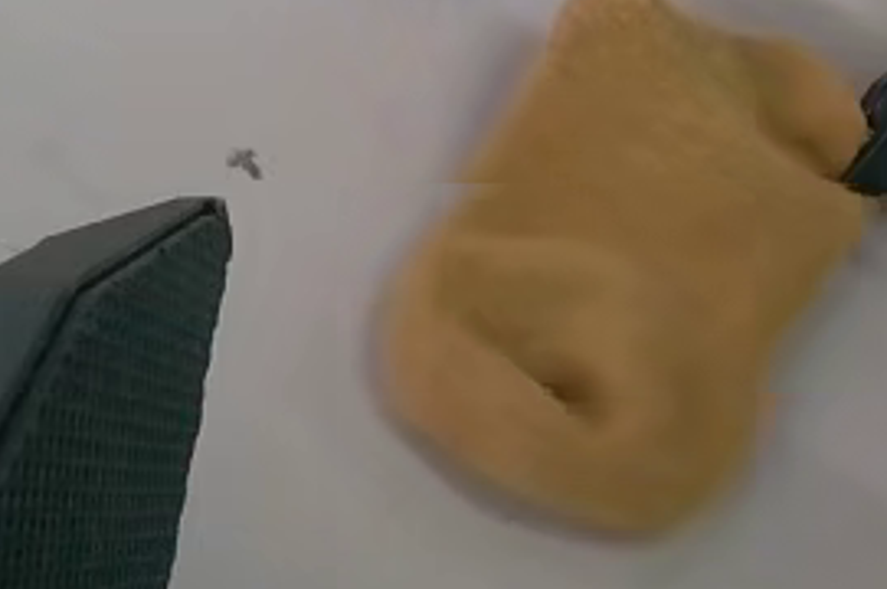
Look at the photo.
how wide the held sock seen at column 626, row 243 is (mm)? 81
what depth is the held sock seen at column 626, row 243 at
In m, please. 0.274
